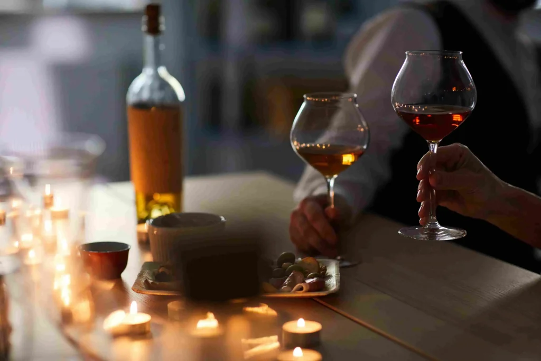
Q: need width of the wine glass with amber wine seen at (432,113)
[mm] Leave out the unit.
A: 91
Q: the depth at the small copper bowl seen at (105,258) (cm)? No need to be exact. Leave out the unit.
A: 130
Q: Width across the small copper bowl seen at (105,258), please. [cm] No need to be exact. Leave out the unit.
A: 6
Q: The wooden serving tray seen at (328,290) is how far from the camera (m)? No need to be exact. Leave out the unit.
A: 1.24
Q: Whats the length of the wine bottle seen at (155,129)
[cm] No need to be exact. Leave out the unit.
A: 31
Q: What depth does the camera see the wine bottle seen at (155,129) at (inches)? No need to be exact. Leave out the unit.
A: 60
